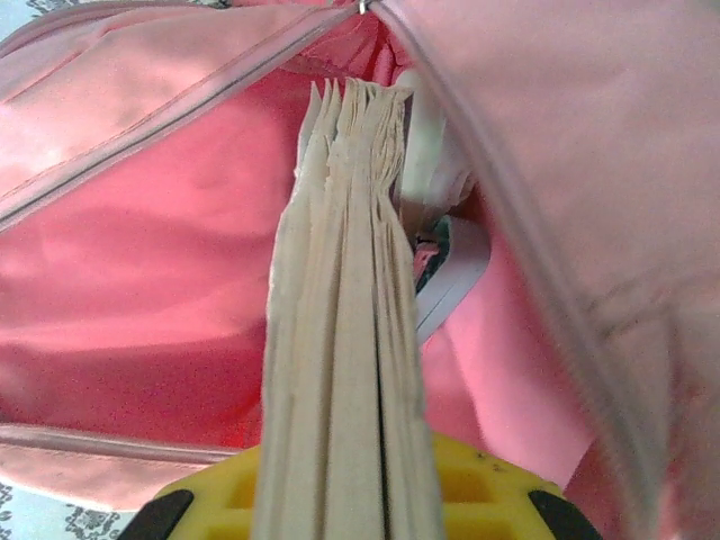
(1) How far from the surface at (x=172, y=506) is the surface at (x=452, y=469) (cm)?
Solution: It comes to 4.2 cm.
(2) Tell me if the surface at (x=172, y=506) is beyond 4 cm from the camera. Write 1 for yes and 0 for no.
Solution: 1
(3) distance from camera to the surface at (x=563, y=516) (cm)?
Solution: It's 5.7 cm away.
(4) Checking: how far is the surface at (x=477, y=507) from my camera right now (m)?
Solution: The depth is 0.060 m.
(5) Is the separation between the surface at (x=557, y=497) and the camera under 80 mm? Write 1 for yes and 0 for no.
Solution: 1
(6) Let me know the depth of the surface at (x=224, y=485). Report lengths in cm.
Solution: 6.7 cm or so.
